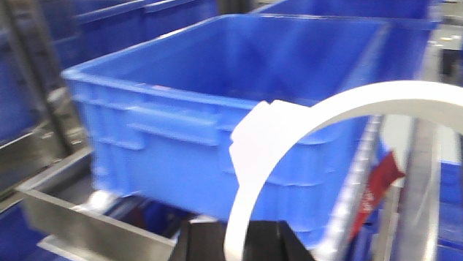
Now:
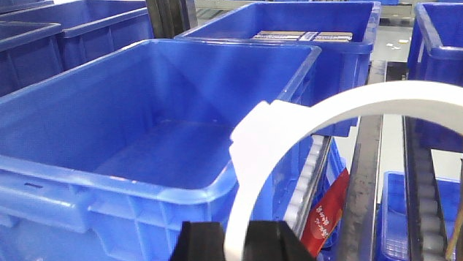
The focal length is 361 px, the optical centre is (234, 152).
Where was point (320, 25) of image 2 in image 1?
[376, 11]
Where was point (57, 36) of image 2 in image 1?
[140, 11]
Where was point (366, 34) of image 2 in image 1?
[429, 14]
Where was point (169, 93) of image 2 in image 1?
[238, 65]
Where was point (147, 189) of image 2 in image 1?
hidden
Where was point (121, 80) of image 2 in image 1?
[203, 48]
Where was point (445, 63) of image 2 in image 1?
out of view
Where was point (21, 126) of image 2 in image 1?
[134, 77]
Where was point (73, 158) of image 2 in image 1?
hidden
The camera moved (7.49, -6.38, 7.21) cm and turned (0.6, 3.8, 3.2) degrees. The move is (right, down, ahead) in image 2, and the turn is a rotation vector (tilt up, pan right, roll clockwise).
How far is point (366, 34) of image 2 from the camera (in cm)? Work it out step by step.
Same point in image 1: (429, 14)
Lens distortion: small
Corrected for the turn = (429, 14) rotated by (-0.6, -3.8, -3.2) degrees = (391, 13)
Parallax in x = 391 - 366 = 25 px
Pixels from centre = 391 - 234 = 157 px
Depth = (focal length × move right - pixels from centre × move ahead) / parallax = (361 × 7.49 - 157 × 7.21) / 25 = (2703.89 - 1131.97) / 25 = 1571.92 / 25 = 62.9 cm
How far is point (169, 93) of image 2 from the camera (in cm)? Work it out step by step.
Same point in image 1: (238, 65)
Lens distortion: small
Corrected for the turn = (238, 65) rotated by (-0.6, -3.8, -3.2) degrees = (209, 69)
Parallax in x = 209 - 169 = 40 px
Pixels from centre = 209 - 234 = -25 px
Depth = (focal length × move right - pixels from centre × move ahead) / parallax = (361 × 7.49 - (-25) × 7.21) / 40 = (2703.89 - (-180.25)) / 40 = 2884.14 / 40 = 72.1 cm
